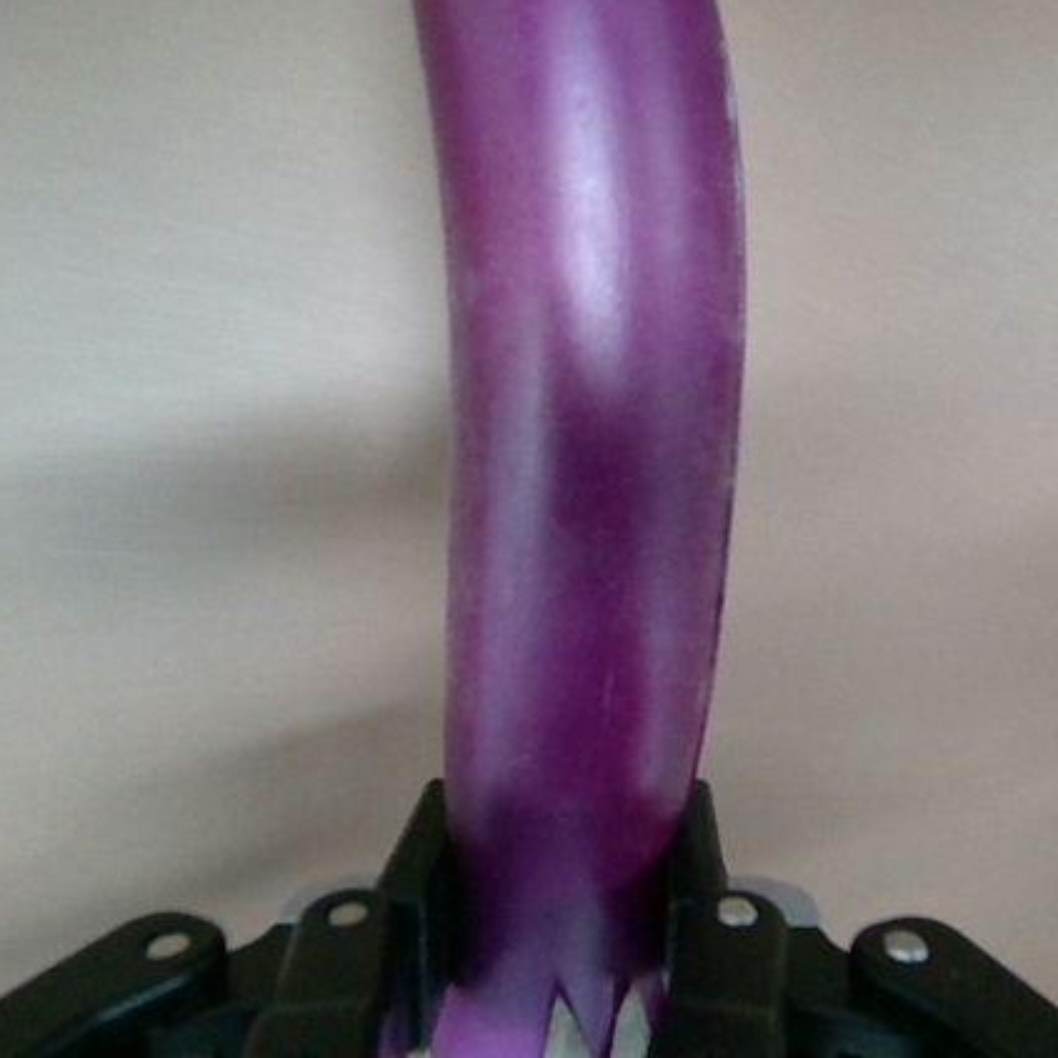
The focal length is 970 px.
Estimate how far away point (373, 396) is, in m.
0.199
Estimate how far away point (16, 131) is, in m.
0.181
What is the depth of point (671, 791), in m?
0.122
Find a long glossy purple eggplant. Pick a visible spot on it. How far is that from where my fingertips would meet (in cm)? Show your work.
Where the fingertips would meet: at (564, 835), depth ≈ 16.4 cm
Long glossy purple eggplant: at (571, 38), depth ≈ 9.3 cm
Forward = object depth − fingertip depth = 9.3 − 16.4 = -7.1 cm
Right of the fingertips ≈ 0.5 cm
Down from the fingertips ≈ -10.4 cm
Straight-line distance = √(forward² + right² + down²) = √((-7.1)² + 0.5² + (-10.4)²) = 12.6 cm
